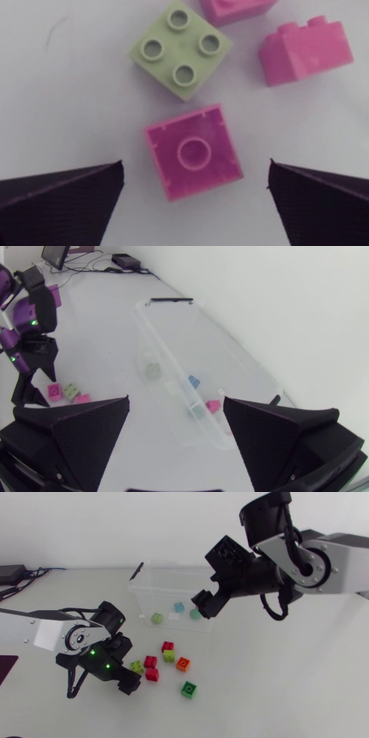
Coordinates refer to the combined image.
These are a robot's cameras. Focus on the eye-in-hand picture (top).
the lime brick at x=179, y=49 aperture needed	31 mm
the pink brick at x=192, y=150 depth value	104 mm
